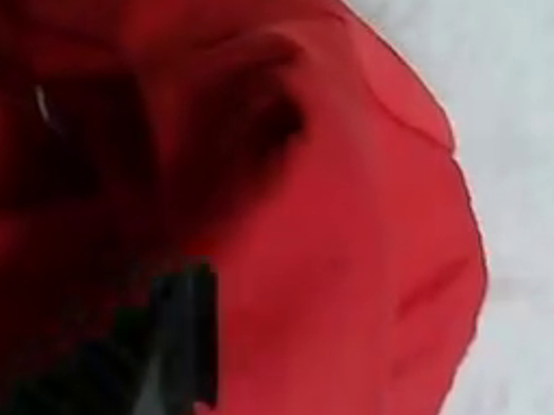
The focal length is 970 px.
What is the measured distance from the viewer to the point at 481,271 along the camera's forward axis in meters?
0.276

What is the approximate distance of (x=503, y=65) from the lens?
0.940 ft

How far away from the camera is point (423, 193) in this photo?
0.259m

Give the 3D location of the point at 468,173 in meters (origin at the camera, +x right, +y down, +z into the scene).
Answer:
(0.056, -0.010, 0.287)

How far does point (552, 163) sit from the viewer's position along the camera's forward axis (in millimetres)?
289

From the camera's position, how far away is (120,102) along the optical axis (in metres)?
0.235

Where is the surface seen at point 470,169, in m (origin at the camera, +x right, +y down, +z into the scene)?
(0.057, -0.011, 0.287)

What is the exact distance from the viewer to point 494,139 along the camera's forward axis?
0.287 meters

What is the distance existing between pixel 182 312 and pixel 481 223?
176 mm

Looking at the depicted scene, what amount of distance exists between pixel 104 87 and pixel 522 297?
0.454 ft

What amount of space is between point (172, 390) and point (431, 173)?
0.155 m

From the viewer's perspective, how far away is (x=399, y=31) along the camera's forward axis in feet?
0.932

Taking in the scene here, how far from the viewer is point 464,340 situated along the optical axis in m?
0.275

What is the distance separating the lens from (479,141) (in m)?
0.287

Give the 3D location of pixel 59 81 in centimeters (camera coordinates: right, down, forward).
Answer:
(-5.5, -3.2, 24.4)
